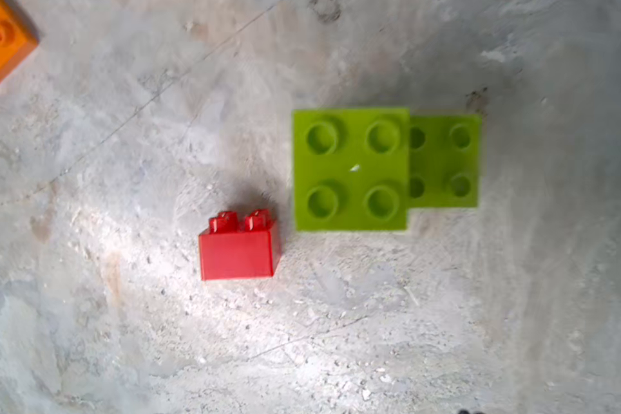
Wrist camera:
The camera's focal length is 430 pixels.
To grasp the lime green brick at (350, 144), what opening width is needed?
My estimate is 3.8 centimetres.
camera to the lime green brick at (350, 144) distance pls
14.5 centimetres from the camera.
